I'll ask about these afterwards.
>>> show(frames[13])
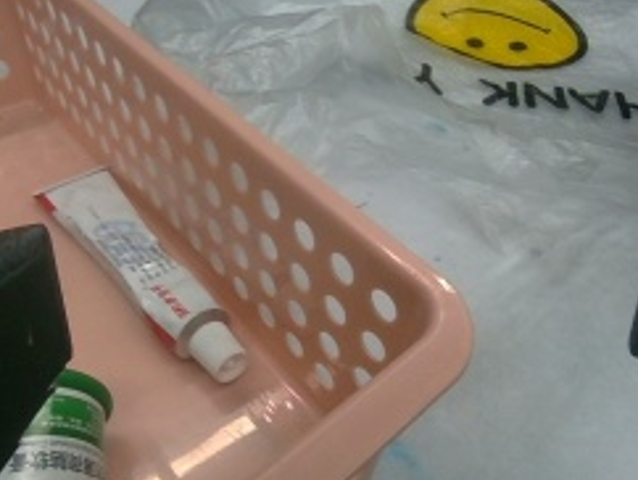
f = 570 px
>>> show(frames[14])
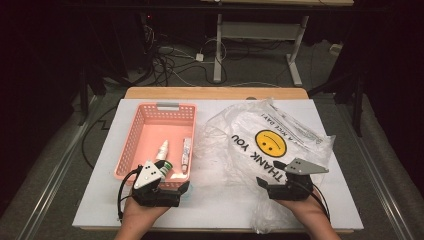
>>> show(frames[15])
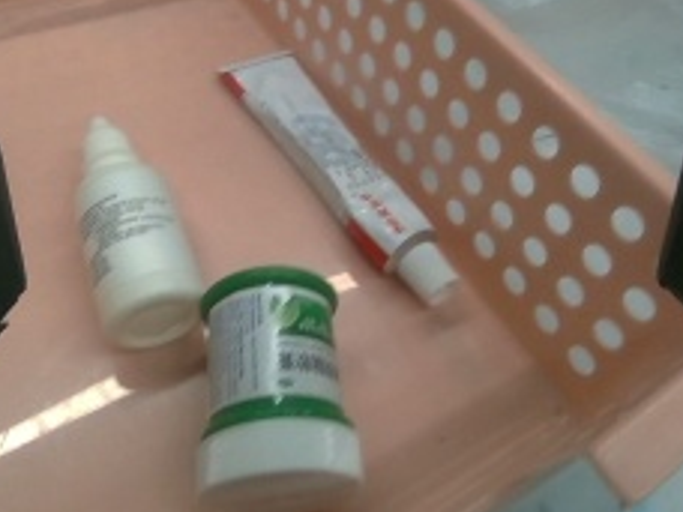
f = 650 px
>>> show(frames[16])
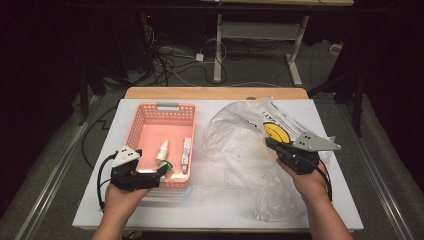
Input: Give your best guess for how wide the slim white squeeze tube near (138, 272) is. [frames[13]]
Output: Approximately 2.1 cm.
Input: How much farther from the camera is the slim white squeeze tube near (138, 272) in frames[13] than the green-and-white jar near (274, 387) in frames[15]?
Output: 5.0 cm.
